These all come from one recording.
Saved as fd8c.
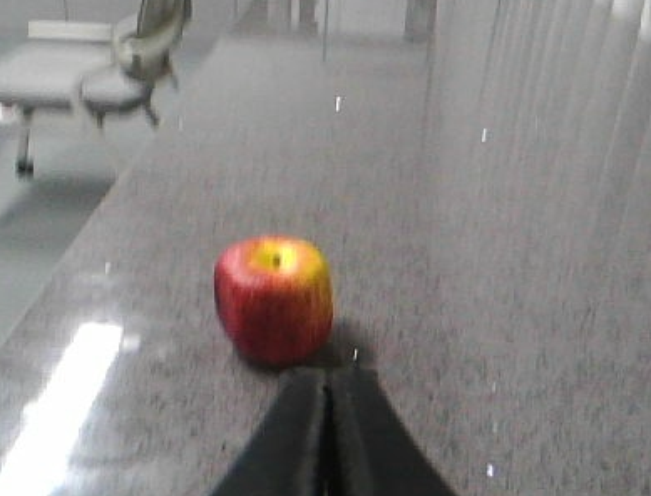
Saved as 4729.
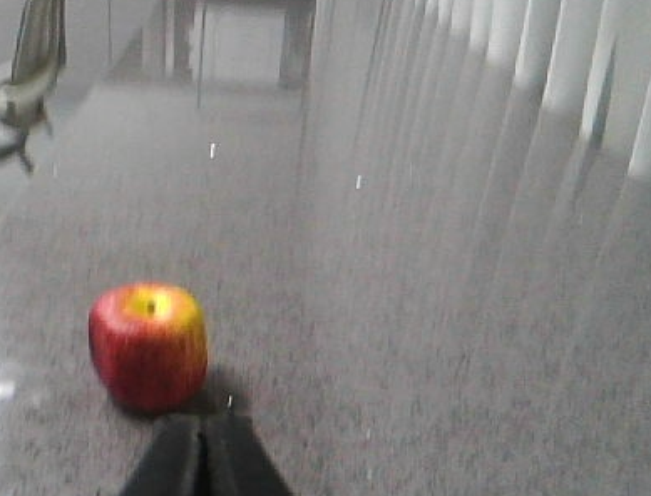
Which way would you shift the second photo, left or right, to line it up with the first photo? right
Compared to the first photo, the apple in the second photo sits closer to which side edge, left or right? left
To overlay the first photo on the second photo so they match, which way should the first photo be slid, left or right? left
